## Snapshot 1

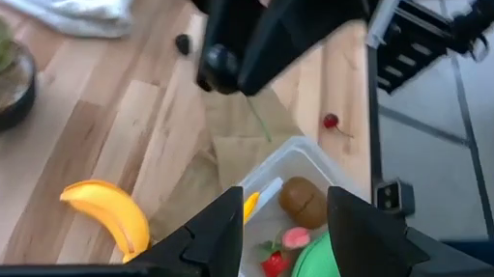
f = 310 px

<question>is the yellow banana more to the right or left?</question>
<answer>left</answer>
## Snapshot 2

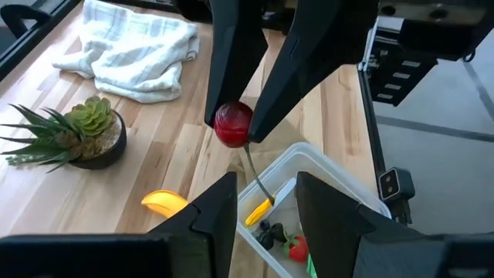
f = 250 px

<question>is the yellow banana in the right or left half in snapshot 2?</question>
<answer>left</answer>
